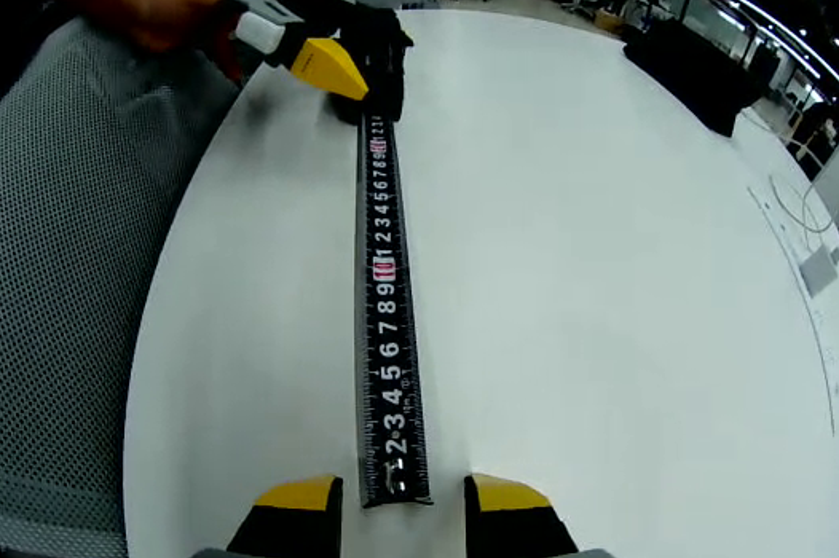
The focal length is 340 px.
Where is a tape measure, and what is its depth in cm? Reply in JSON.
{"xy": [391, 431], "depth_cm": 12.3}
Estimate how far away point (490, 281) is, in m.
0.17
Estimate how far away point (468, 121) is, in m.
0.22
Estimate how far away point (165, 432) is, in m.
0.14
